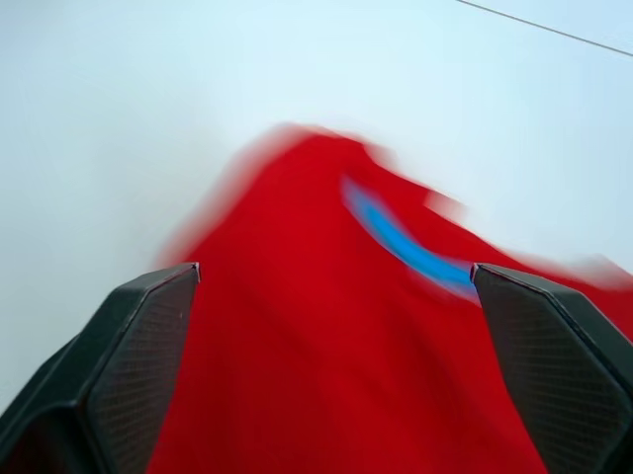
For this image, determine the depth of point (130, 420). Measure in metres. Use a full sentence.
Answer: In camera coordinates, point (130, 420) has a depth of 0.064 metres.
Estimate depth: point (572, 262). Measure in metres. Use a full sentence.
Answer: The range from the camera to point (572, 262) is 0.193 metres.
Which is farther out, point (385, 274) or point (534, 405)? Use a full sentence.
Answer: For point (385, 274) versus point (534, 405), the deeper object is point (385, 274).
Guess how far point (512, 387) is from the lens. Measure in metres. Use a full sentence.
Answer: The camera sees point (512, 387) at a depth of 0.085 metres.
